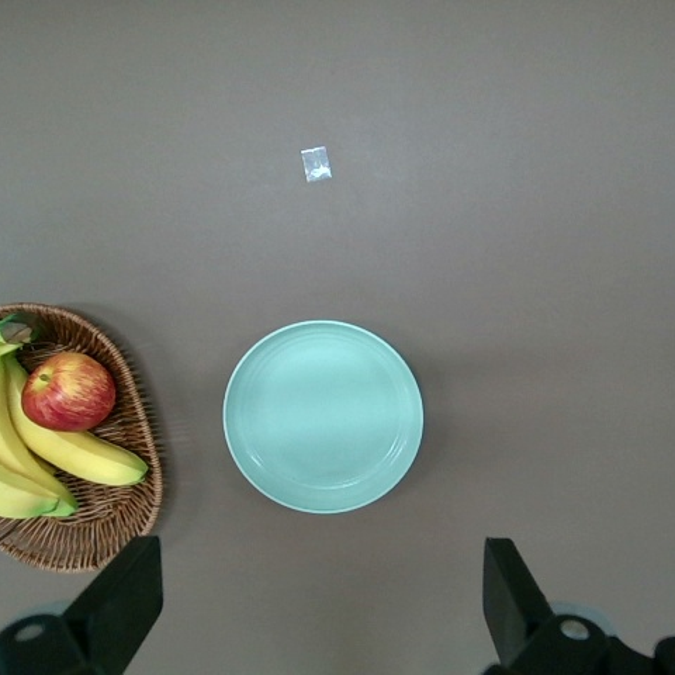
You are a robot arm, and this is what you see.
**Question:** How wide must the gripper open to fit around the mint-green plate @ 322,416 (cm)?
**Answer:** about 20.0 centimetres

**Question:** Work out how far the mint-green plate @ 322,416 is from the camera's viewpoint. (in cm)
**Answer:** about 55.9 centimetres

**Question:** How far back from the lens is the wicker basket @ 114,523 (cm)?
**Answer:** about 57.1 centimetres

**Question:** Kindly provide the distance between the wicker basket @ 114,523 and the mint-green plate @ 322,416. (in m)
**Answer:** about 0.249 metres

